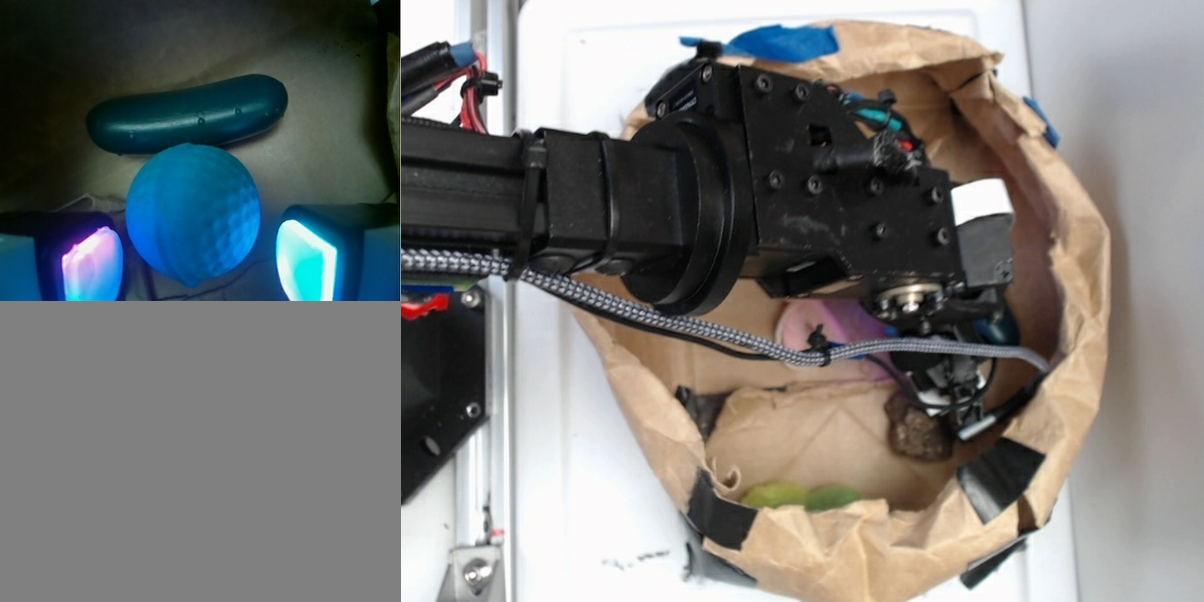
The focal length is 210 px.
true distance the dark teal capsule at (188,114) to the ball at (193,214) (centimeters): 3.4
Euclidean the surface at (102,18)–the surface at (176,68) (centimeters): 3.1
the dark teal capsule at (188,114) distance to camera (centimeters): 7.2
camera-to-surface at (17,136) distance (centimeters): 7.7
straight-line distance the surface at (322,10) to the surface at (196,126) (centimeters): 7.8
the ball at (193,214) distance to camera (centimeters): 5.8
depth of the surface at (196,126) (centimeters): 7.2
